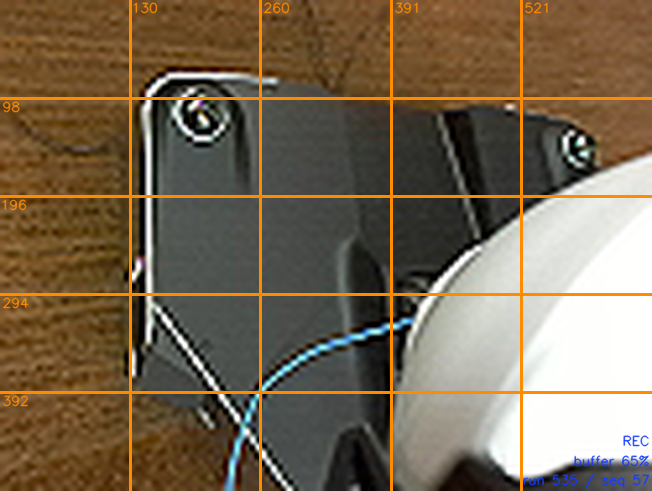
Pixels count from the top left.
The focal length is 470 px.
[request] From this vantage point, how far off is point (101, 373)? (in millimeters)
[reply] Point (101, 373) sits about 615 millimetres away.
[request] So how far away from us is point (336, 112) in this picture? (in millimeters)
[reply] I'd say 555 millimetres.
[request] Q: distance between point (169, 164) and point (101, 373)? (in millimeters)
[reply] 321 millimetres or so.
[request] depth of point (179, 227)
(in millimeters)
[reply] Somewhere near 454 millimetres.
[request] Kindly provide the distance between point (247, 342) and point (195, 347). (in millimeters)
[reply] approx 48 millimetres
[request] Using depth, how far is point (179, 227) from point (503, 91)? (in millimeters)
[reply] Estimated: 788 millimetres.
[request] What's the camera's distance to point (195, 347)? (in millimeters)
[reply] 424 millimetres from the camera.
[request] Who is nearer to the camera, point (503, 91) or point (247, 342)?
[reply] It looks like point (247, 342) is nearer.
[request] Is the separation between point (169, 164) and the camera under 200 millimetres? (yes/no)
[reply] no
